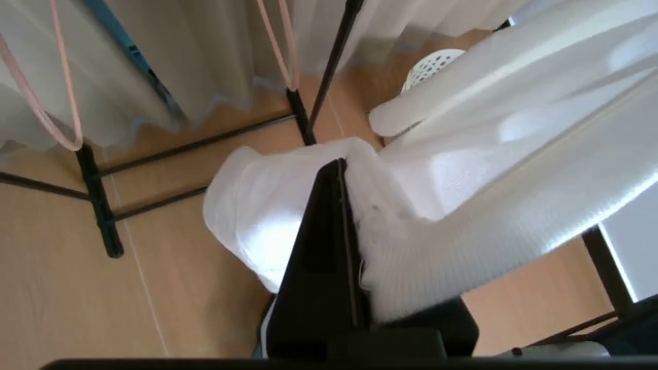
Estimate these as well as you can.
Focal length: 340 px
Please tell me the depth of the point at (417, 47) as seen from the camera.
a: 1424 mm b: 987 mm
a
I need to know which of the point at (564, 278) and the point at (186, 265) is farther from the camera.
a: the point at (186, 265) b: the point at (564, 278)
b
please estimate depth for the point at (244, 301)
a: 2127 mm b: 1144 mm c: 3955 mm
b
